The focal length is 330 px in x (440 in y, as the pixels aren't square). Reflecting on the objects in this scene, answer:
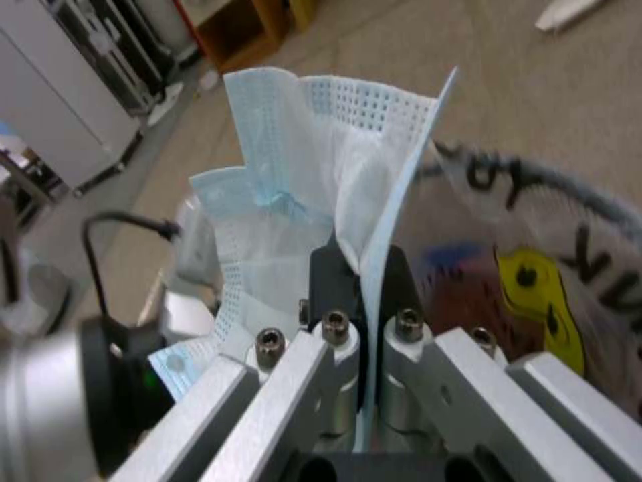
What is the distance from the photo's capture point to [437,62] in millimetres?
966

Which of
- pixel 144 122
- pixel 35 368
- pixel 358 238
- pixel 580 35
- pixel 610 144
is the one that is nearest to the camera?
pixel 358 238

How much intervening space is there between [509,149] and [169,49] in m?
2.548

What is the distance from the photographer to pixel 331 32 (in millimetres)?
1470

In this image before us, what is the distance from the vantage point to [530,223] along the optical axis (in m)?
0.214

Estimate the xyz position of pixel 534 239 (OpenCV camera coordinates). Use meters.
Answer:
(0.142, -0.001, 0.215)

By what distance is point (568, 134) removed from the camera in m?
0.637

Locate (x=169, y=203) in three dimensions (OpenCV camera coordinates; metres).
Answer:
(-0.658, -0.121, 1.407)

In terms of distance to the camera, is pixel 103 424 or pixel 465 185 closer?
pixel 103 424

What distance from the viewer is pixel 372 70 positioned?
3.688ft

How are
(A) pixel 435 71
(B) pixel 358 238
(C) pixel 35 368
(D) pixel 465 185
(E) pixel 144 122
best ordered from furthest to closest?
(E) pixel 144 122
(A) pixel 435 71
(D) pixel 465 185
(C) pixel 35 368
(B) pixel 358 238

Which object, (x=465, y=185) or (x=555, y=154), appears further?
(x=555, y=154)

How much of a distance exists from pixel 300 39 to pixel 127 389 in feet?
5.388

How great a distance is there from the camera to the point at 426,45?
1.037m

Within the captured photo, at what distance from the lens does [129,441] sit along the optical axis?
0.190 m

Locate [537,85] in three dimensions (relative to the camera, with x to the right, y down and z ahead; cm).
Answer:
(49.3, -26.6, 73.6)

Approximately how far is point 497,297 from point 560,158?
19.96 inches

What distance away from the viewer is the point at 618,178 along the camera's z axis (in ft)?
1.810

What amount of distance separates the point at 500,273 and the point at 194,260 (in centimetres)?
22.2

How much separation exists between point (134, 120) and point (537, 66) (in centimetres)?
233.5

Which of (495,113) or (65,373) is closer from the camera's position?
(65,373)

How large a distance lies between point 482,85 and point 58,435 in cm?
93.2

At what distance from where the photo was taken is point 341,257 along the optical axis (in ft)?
0.399
